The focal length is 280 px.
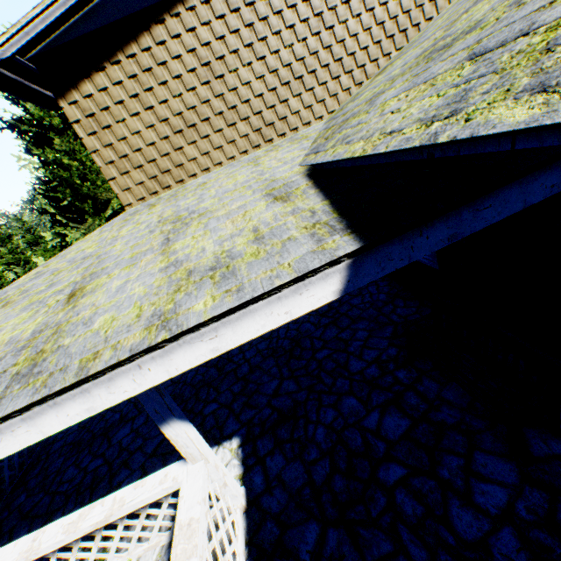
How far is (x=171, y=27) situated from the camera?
17.7ft

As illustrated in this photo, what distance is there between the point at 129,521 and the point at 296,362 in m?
3.45

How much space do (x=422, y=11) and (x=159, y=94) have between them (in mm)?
5907

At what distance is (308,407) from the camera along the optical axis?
4.70 metres

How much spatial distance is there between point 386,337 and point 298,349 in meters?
1.84

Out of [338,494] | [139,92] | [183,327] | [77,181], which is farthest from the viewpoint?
[77,181]

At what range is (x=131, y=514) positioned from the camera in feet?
14.0

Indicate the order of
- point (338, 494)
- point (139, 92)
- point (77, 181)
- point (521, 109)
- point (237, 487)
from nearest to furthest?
point (521, 109) < point (338, 494) < point (237, 487) < point (139, 92) < point (77, 181)

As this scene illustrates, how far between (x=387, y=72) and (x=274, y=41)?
2491mm

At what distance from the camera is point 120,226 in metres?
5.25

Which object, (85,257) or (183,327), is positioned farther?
(85,257)

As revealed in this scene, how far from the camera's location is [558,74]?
1.15 meters

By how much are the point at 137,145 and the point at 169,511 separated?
21.2 ft

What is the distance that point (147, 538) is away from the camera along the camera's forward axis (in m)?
3.86

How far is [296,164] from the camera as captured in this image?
4.34 metres

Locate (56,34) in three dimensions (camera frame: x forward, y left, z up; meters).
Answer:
(5.12, 4.09, 4.49)

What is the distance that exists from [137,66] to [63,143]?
13.7m

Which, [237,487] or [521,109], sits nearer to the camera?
[521,109]

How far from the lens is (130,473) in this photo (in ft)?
16.3

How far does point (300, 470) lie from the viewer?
12.6ft

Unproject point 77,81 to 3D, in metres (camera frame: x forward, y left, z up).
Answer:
(5.40, 3.91, 3.82)

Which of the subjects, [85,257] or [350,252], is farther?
[85,257]

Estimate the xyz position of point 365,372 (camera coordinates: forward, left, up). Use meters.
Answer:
(4.85, -1.46, -1.60)
